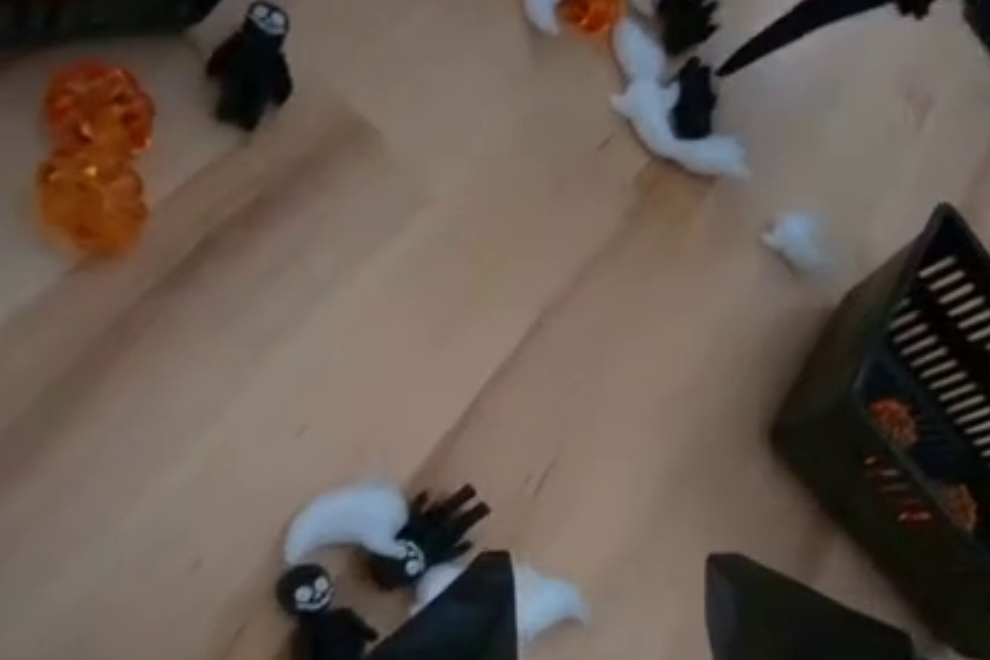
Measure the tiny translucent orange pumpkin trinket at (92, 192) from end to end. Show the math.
Actual span ~ 2.4 cm
Edges: (92, 148), (92, 252)
Span in the image = 252 - 148 = 104 px
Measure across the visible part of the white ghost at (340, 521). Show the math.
Actual span ~ 2.8 cm
Edges: (291, 525), (407, 517)
Span in the image = sqrt((407 - 291)**2 + (525 - 517)**2) = 116 px
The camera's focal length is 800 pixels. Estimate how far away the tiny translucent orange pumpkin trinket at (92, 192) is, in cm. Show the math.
Depth = focal length * actual span / span in the image = 800 * 2.4 / 104 = 18.5 cm
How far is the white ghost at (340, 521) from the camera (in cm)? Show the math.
Depth = focal length * actual span / span in the image = 800 * 2.8 / 116 = 19.3 cm
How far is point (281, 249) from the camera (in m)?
0.21
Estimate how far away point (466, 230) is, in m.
0.24
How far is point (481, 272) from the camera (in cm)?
24.2
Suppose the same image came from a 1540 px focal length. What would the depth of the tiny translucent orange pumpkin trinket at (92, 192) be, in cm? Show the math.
Depth = focal length * actual span / span in the image = 1540 * 2.4 / 104 = 35.5 cm
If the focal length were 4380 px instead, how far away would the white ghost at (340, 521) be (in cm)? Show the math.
Depth = focal length * actual span / span in the image = 4380 * 2.8 / 116 = 105.7 cm
